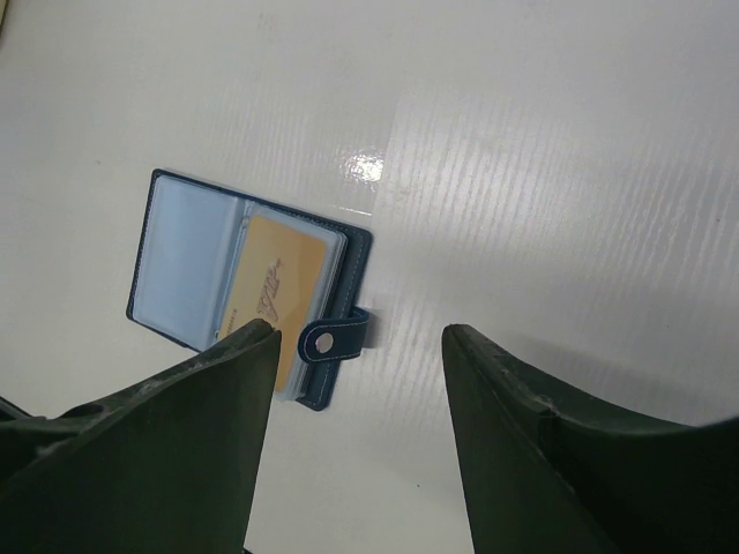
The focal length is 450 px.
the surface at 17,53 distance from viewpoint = 35.3 cm
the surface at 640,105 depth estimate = 18.7 cm
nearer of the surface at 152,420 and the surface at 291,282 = the surface at 152,420
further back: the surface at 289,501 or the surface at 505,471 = the surface at 289,501
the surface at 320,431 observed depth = 25.1 cm
